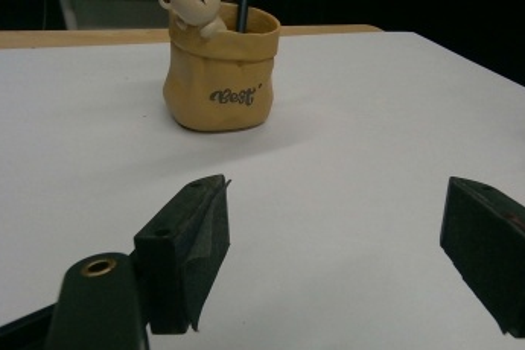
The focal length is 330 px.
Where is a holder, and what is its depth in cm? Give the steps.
Location: (219, 73)
Edges: (169, 66), (273, 66)
Apparent size = 273 - 169 = 104 px
Real size ≈ 7.4 cm
Depth = focal length × real size / apparent size = 330 × 7.4 / 104 = 23.5 cm
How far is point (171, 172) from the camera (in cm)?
21.3
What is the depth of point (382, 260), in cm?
19.5
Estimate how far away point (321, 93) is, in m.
0.352
